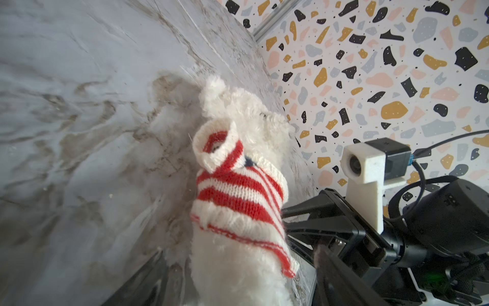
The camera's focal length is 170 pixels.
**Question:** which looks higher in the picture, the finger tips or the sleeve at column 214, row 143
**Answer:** The sleeve at column 214, row 143

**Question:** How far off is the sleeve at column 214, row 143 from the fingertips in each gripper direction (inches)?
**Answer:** Left: 0.7 in / up: 1.6 in / forward: 2.4 in

